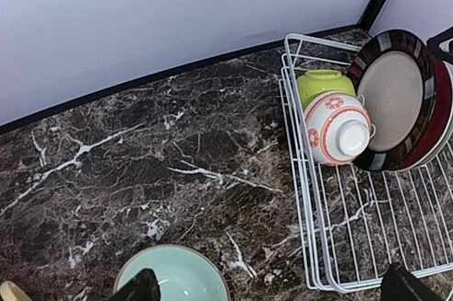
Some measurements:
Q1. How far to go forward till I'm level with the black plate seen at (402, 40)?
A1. 38.5 cm.

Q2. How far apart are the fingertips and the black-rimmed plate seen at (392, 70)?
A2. 43.7 cm.

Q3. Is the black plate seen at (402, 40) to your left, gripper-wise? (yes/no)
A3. No.

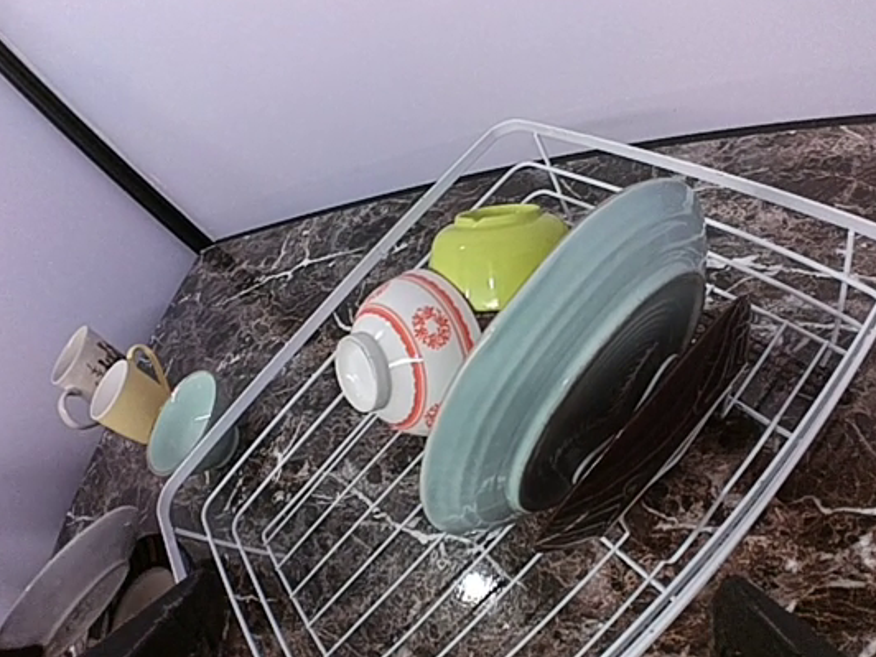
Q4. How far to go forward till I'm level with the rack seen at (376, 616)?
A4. 17.6 cm.

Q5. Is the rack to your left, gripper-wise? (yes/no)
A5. Yes.

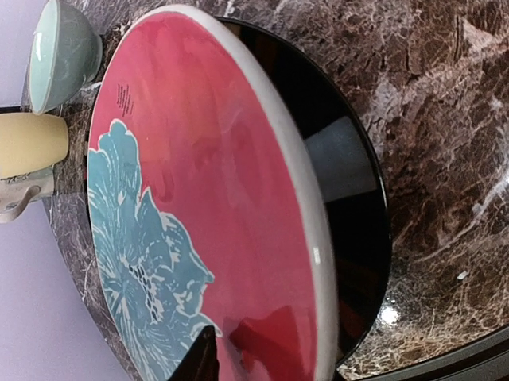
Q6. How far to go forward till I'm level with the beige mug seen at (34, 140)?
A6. 19.2 cm.

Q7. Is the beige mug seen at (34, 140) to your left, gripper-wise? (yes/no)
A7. Yes.

